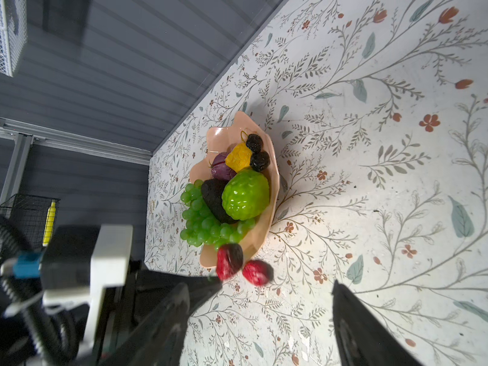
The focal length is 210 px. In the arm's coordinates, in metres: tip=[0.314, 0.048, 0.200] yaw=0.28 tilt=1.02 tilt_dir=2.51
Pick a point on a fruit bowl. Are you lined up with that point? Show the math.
Fruit bowl: pixel (224, 138)
Going straight down, the gripper lands at: (381, 261)
Gap right in the image ~ -0.232 m
Gap up in the image ~ 0.201 m
Image right, in the arm's axes = (cos(yaw), sin(yaw)) = (cos(0.28), sin(0.28)) = (0.961, 0.276)
Image up, in the arm's axes = (-sin(yaw), cos(yaw)) = (-0.276, 0.961)
Move = gap right * image right + gap up * image up = -0.232 * (0.961, 0.276) + 0.201 * (-0.276, 0.961) = (-0.278, 0.129) m
Target = tip + move = (0.314, 0.048) + (-0.278, 0.129) = (0.036, 0.177) m
Length of the move = sqrt((-0.278)**2 + 0.129**2) = 0.306 m
Lined up (within 0.02 m)? 0.306 >= 0.02, so no
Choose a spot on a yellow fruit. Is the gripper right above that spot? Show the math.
Yellow fruit: pixel (238, 158)
Going straight down, the gripper lands at: (381, 261)
Gap right in the image ~ -0.170 m
Gap up in the image ~ 0.142 m
Image right, in the arm's axes = (cos(yaw), sin(yaw)) = (cos(0.28), sin(0.28)) = (0.961, 0.276)
Image up, in the arm's axes = (-sin(yaw), cos(yaw)) = (-0.276, 0.961)
Move = gap right * image right + gap up * image up = -0.170 * (0.961, 0.276) + 0.142 * (-0.276, 0.961) = (-0.203, 0.090) m
Target = tip + move = (0.314, 0.048) + (-0.203, 0.090) = (0.111, 0.138) m
Length of the move = sqrt((-0.203)**2 + 0.090**2) = 0.222 m
Lined up (within 0.02 m)? 0.222 >= 0.02, so no
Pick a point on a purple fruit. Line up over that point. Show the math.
Purple fruit: pixel (222, 172)
Going straight down, the gripper lands at: (381, 261)
Gap right in the image ~ -0.222 m
Gap up in the image ~ 0.133 m
Image right, in the arm's axes = (cos(yaw), sin(yaw)) = (cos(0.28), sin(0.28)) = (0.961, 0.276)
Image up, in the arm's axes = (-sin(yaw), cos(yaw)) = (-0.276, 0.961)
Move = gap right * image right + gap up * image up = -0.222 * (0.961, 0.276) + 0.133 * (-0.276, 0.961) = (-0.250, 0.067) m
Target = tip + move = (0.314, 0.048) + (-0.250, 0.067) = (0.064, 0.115) m
Length of the move = sqrt((-0.250)**2 + 0.067**2) = 0.259 m
Lined up before the move (within 0.02 m)? 0.259 >= 0.02, so no
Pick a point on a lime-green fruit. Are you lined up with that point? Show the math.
Lime-green fruit: pixel (246, 192)
Going straight down, the gripper lands at: (381, 261)
Gap right in the image ~ -0.142 m
Gap up in the image ~ 0.084 m
Image right, in the arm's axes = (cos(yaw), sin(yaw)) = (cos(0.28), sin(0.28)) = (0.961, 0.276)
Image up, in the arm's axes = (-sin(yaw), cos(yaw)) = (-0.276, 0.961)
Move = gap right * image right + gap up * image up = -0.142 * (0.961, 0.276) + 0.084 * (-0.276, 0.961) = (-0.160, 0.042) m
Target = tip + move = (0.314, 0.048) + (-0.160, 0.042) = (0.154, 0.090) m
Length of the move = sqrt((-0.160)**2 + 0.042**2) = 0.165 m
Lined up (within 0.02 m)? 0.165 >= 0.02, so no
